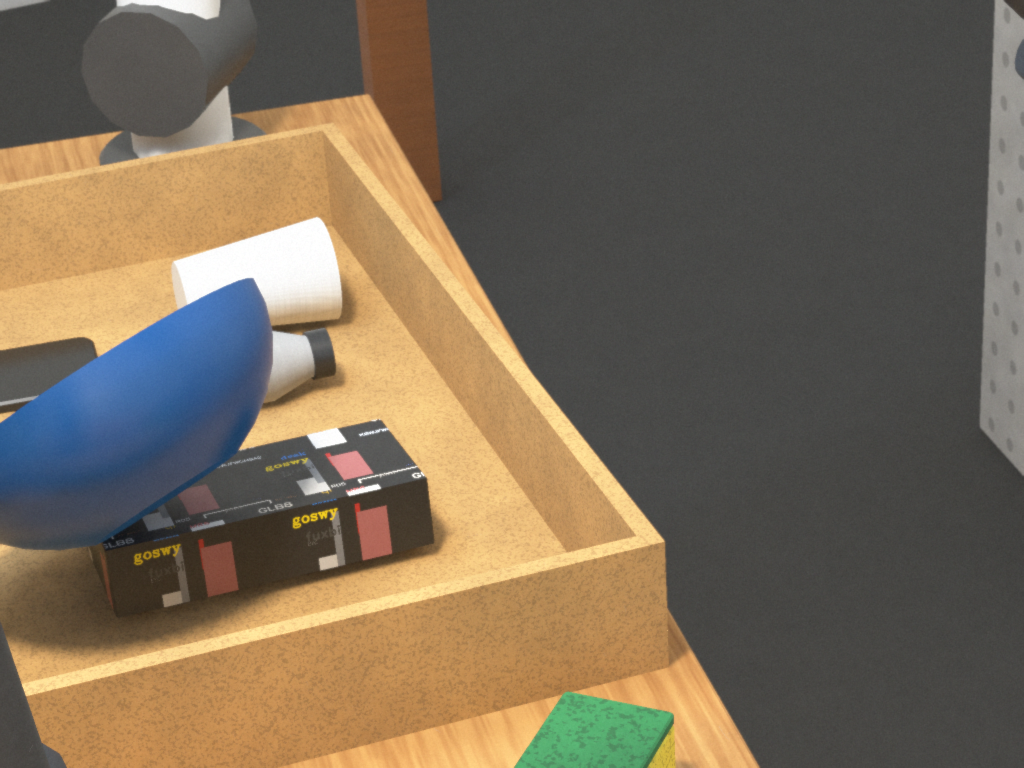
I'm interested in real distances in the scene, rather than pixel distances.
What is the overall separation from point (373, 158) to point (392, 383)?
1.193ft

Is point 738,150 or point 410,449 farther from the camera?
point 738,150

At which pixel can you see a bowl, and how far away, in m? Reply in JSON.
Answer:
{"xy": [136, 423], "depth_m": 1.184}

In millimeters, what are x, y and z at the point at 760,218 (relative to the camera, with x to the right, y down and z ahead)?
(357, -238, 3553)

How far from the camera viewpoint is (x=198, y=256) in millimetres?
1571

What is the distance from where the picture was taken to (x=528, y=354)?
3226 mm

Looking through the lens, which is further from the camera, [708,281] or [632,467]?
[708,281]

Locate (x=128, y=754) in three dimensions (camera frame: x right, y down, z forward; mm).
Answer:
(-180, 174, 1164)

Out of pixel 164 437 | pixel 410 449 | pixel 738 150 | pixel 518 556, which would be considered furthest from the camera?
pixel 738 150

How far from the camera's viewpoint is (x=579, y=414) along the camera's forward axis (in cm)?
307.7

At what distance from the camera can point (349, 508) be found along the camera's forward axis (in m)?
1.321

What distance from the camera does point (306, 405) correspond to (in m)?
1.511

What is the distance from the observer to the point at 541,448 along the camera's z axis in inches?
53.21

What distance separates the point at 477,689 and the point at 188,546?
185 mm

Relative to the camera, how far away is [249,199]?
1.711 metres

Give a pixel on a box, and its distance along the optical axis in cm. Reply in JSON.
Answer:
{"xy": [271, 519], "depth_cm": 130.8}

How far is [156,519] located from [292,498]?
2.86 inches

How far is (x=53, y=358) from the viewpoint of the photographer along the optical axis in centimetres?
156.8

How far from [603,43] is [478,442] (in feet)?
9.262
